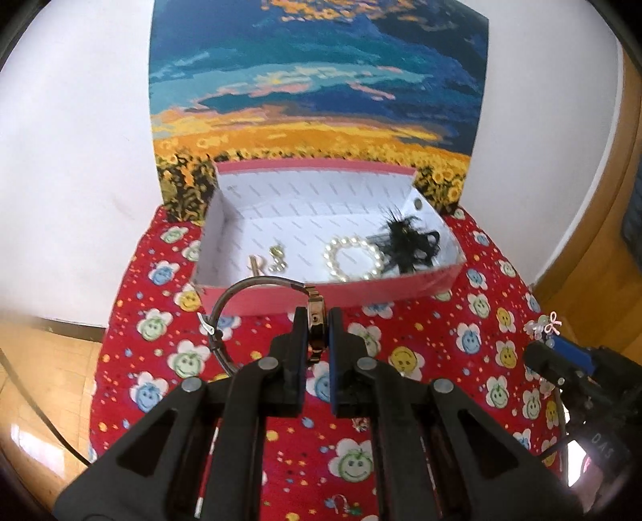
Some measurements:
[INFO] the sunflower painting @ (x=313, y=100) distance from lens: 0.264m
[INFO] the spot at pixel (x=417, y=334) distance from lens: 0.227m
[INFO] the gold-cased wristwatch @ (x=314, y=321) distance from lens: 0.107m
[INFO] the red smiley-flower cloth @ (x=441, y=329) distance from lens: 0.232m
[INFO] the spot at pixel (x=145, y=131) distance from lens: 0.271m
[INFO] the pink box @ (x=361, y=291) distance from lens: 0.222m
